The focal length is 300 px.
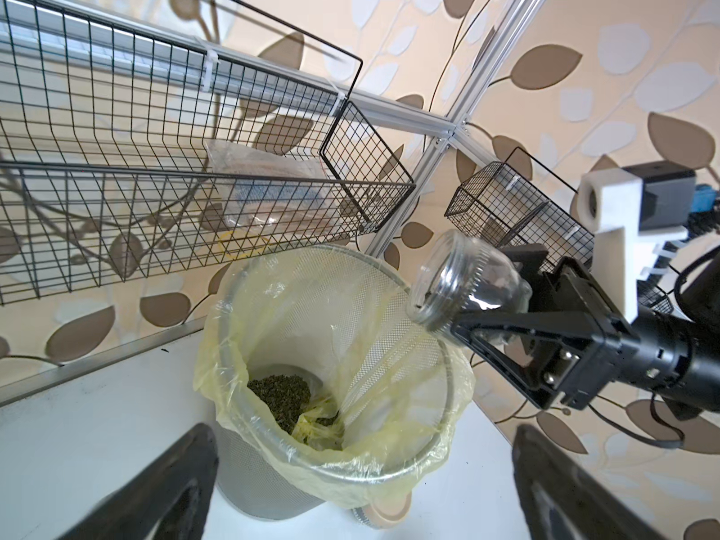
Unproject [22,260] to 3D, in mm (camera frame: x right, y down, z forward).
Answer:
(-343, -9, 312)

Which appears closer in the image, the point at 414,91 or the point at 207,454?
the point at 207,454

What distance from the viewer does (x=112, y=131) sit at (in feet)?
0.94

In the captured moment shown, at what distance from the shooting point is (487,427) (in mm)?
705

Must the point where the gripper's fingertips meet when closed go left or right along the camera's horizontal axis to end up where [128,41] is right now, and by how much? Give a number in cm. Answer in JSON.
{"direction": "left", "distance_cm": 17.8}

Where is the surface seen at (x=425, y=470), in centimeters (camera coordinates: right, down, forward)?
(5.8, 16.4, 26.3)

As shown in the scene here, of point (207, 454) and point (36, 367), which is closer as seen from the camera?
point (207, 454)

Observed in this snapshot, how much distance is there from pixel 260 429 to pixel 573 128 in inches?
26.46

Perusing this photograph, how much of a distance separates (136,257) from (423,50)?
508 millimetres

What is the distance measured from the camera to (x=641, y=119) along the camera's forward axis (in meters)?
0.49

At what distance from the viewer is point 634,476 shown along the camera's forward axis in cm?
60.4

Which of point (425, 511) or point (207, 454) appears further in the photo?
point (425, 511)

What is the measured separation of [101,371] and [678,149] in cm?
93.6

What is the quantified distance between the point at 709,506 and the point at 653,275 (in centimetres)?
68.2

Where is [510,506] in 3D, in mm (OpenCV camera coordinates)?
(302, 443, 595)

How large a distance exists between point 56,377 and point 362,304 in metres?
0.43

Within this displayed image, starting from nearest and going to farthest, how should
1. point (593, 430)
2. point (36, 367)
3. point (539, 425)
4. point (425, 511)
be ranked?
1. point (36, 367)
2. point (425, 511)
3. point (593, 430)
4. point (539, 425)

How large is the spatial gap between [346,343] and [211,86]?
1.174ft

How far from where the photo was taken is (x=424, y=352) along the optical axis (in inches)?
15.30

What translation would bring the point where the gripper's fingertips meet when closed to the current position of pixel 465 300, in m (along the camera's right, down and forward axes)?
(0.075, -0.029, 0.121)

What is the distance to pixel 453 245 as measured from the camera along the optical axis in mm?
228

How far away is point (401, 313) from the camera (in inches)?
16.54

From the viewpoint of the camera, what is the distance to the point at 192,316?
55.3cm

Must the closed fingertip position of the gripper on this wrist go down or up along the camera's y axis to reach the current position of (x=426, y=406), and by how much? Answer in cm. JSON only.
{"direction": "down", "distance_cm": 9.4}

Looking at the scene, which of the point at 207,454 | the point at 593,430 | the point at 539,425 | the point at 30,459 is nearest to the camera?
the point at 207,454

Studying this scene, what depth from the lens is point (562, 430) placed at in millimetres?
677

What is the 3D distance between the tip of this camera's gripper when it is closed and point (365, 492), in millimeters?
174
